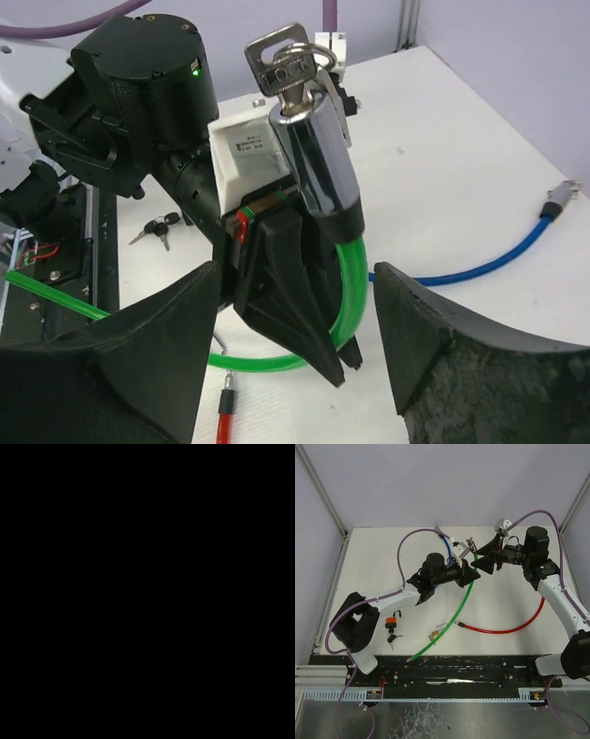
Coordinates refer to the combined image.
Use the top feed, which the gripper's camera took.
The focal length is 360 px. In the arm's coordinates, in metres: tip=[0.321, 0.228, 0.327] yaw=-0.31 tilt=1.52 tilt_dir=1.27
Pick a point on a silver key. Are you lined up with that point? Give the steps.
Silver key: at (282, 62)
Going straight down, the gripper lands at: (310, 340)
Gap right in the image ≈ 0.001 m
Gap up in the image ≈ 0.037 m
Image right, in the arm's axes = (cos(yaw), sin(yaw)) = (cos(-0.31), sin(-0.31)) = (0.952, -0.305)
Image up, in the arm's axes = (-sin(yaw), cos(yaw)) = (0.305, 0.952)
Move = gap right · image right + gap up · image up = 0.001 · (0.952, -0.305) + 0.037 · (0.305, 0.952) = (0.012, 0.035) m
Goal = tip + move = (0.321, 0.228) + (0.012, 0.035) = (0.333, 0.263) m
Distance to move = √(0.012² + 0.035²) = 0.037 m
Lined up (within 0.02 m)? 0.037 ≥ 0.02, so no
